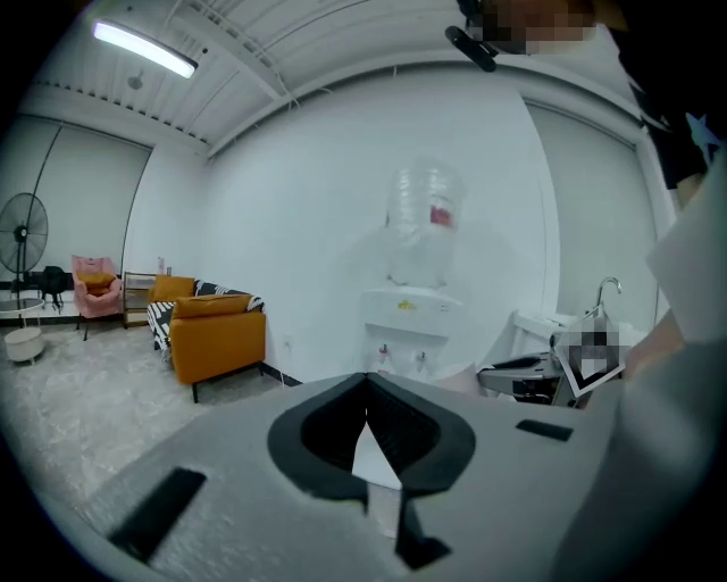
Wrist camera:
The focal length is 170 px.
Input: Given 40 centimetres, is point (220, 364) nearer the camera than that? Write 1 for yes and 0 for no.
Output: 0
